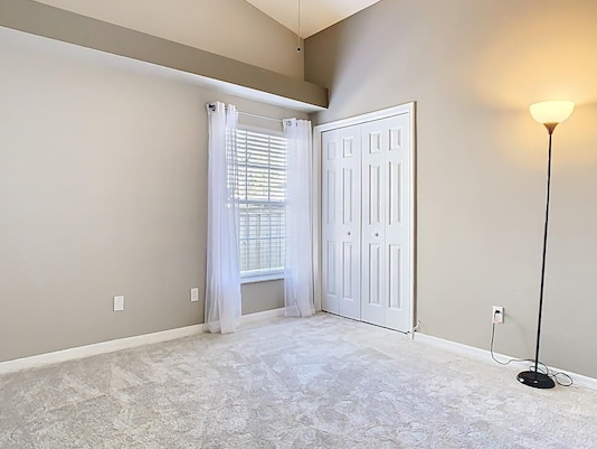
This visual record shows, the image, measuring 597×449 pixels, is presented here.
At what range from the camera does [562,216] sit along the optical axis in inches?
106

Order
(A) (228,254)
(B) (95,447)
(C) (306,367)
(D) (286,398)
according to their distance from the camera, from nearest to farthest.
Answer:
(B) (95,447) → (D) (286,398) → (C) (306,367) → (A) (228,254)

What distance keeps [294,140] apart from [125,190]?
1892 mm

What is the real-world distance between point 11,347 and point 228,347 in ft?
5.19

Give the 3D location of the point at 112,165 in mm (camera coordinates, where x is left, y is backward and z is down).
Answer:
(1588, -3386, -510)

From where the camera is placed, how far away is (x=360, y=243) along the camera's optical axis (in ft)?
13.8

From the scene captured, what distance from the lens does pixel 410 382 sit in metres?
2.70

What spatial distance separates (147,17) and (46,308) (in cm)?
263

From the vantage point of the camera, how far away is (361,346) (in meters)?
3.45

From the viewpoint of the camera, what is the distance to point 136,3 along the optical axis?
3.49m

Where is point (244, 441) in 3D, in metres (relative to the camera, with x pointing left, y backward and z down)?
(0.27, -1.99, 1.09)

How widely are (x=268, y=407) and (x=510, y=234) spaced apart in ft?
7.17

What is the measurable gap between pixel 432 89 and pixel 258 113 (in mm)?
1842

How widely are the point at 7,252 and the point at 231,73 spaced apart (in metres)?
2.36

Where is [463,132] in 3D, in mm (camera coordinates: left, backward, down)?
(-1413, -3266, -786)

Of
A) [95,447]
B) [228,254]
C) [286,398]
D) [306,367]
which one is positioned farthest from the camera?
[228,254]

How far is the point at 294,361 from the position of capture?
311cm

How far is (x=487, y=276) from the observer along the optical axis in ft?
10.3

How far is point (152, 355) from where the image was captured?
3.27 m

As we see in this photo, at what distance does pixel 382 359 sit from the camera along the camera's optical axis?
3128 millimetres

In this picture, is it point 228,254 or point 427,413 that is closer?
point 427,413

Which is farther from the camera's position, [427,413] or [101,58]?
[101,58]
